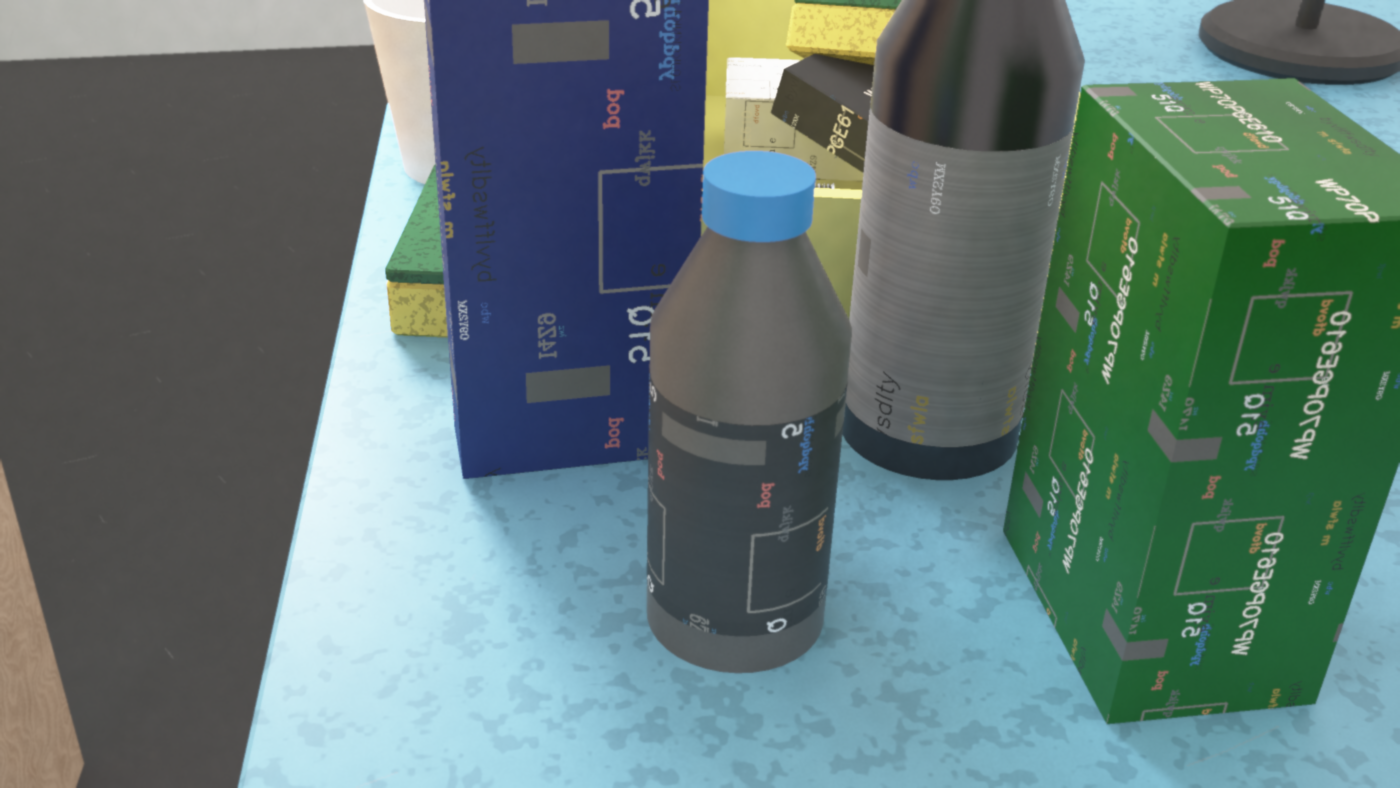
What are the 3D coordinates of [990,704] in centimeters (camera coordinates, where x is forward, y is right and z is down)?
(44.0, 8.7, 9.3)

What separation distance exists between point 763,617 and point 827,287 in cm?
10.3

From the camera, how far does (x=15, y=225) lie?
7.491ft

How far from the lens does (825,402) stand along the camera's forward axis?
1.333 ft

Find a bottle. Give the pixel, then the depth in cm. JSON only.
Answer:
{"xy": [745, 425], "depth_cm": 40.0}

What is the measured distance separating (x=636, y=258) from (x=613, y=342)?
1.31 inches

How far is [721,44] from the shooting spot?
83.6cm

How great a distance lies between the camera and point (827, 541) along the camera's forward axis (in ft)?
1.45

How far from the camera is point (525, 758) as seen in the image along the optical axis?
16.39 inches

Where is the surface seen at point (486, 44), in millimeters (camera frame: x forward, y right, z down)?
(446, -65, -106)

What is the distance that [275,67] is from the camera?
2.90m

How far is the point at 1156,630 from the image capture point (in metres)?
0.41

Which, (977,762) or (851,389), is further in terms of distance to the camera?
(851,389)

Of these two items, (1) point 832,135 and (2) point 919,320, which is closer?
(2) point 919,320

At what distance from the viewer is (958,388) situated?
51.6 cm

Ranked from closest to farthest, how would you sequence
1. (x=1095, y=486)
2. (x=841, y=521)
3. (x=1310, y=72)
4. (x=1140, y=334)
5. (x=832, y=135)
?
(x=1140, y=334)
(x=1095, y=486)
(x=841, y=521)
(x=832, y=135)
(x=1310, y=72)

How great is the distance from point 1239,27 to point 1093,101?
59.5cm

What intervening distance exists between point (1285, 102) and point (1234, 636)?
0.503 feet
